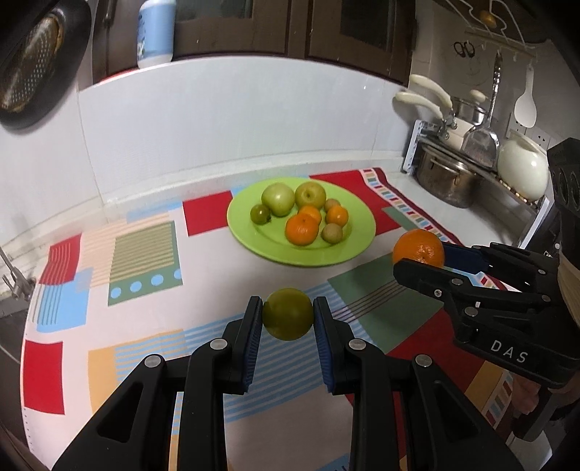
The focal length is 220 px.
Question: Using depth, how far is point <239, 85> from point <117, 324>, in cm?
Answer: about 36.8 cm

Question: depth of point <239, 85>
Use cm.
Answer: about 27.6 cm

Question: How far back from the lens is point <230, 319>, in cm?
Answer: about 20.8 cm

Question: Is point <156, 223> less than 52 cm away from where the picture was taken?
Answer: yes

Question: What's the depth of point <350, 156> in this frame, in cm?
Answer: about 45.8 cm

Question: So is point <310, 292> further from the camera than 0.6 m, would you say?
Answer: no

